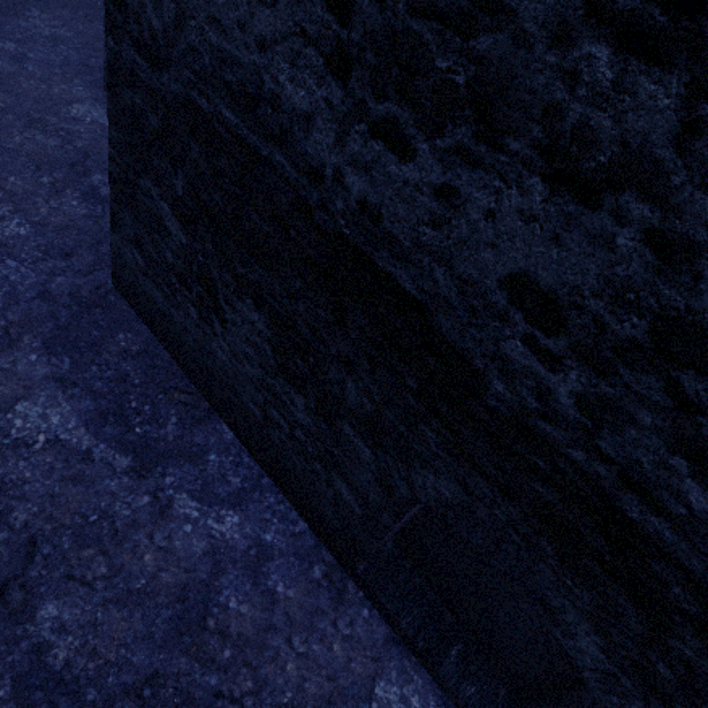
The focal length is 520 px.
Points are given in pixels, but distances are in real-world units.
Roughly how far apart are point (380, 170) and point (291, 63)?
0.69 metres

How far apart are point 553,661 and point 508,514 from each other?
146 cm

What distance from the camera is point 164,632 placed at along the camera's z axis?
3.30 m

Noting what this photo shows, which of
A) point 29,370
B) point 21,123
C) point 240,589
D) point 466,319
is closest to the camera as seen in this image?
point 466,319

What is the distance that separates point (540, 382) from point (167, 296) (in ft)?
10.6

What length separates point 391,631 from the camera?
374cm

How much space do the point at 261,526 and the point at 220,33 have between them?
321 cm

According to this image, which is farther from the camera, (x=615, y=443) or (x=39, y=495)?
(x=39, y=495)

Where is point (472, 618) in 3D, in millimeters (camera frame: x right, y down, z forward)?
(851, 1885, 3620)

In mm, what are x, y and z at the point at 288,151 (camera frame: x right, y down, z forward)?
(-321, -1006, 2606)

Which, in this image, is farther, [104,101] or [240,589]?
[104,101]

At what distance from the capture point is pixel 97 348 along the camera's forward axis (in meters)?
4.54

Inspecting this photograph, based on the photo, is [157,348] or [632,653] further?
[157,348]

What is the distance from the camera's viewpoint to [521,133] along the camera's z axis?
1.75 metres

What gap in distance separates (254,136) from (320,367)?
1315 mm

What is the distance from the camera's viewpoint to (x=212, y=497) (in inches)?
157

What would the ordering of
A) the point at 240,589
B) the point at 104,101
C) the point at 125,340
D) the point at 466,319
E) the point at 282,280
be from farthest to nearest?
the point at 104,101 > the point at 125,340 > the point at 240,589 > the point at 282,280 > the point at 466,319

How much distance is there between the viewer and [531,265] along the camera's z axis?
74.9 inches

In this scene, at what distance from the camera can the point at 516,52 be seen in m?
1.67

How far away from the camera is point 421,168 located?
208 centimetres

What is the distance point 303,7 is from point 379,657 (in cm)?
388

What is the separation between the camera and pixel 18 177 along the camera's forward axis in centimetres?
563

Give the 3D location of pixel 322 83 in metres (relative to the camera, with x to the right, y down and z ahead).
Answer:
(-0.13, -1.18, 2.30)
